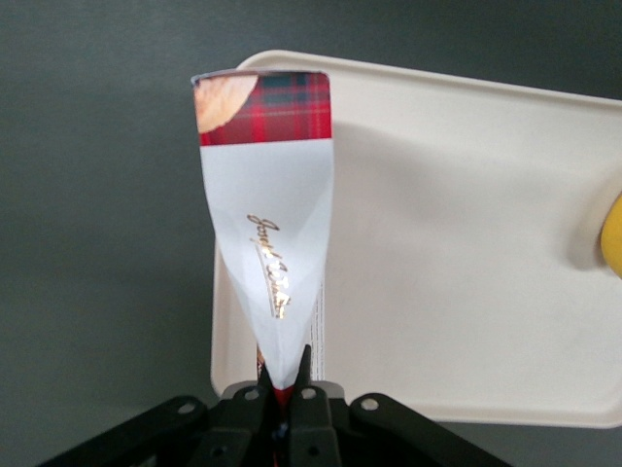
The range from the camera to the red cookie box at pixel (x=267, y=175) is 11.8 cm.
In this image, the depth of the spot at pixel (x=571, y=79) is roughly 24.4 cm.
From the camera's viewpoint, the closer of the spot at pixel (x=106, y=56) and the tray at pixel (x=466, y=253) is the spot at pixel (x=106, y=56).
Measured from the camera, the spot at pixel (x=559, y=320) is 30.9 cm away.
